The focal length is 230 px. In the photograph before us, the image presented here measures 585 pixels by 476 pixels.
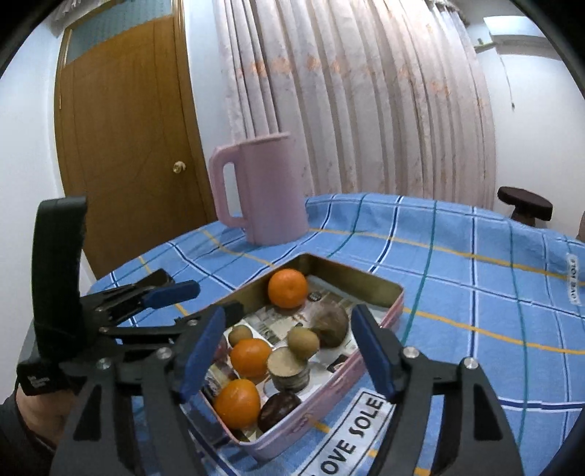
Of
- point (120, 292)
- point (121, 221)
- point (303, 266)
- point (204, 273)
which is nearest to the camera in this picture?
point (120, 292)

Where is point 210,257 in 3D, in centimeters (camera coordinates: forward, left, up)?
(43.1, 15.0, -1.4)

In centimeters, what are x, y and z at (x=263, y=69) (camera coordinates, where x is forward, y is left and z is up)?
(78.8, 10.4, 84.8)

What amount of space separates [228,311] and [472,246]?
0.369 metres

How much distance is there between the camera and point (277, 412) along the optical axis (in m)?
0.123

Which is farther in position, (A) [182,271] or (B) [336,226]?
(B) [336,226]

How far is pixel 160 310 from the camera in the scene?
293 mm

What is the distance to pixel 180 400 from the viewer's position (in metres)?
0.060

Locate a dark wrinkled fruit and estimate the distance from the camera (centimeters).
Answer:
[331, 326], 18.7 centimeters

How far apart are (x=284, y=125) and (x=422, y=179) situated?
921mm

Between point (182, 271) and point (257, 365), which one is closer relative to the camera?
point (257, 365)

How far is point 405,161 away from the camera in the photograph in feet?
3.856

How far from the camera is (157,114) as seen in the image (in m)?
0.793

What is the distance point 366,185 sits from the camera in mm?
1224

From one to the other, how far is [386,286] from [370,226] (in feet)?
0.719

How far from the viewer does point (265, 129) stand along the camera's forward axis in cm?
89.2

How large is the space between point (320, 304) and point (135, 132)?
109.4 cm

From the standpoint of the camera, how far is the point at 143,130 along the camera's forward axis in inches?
30.99
